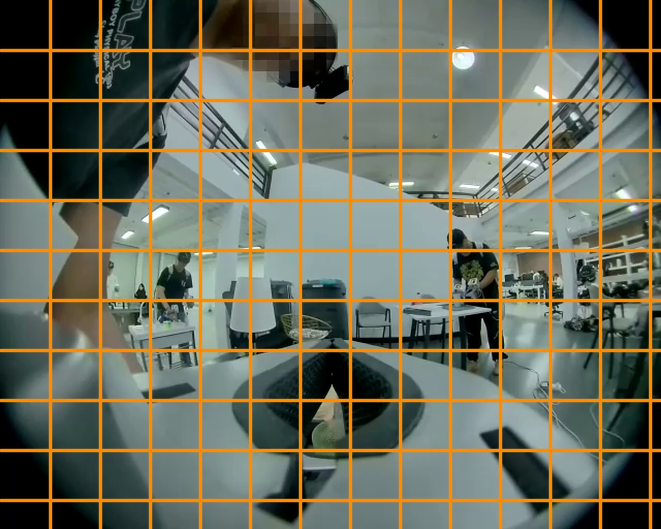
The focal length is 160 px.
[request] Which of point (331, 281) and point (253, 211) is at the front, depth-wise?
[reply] Point (331, 281)
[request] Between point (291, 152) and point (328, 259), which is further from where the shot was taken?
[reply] Point (291, 152)
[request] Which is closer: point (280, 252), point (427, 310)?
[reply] Point (427, 310)
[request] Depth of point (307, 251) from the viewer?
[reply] 8.9ft
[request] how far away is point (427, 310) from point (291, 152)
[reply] 17.4ft
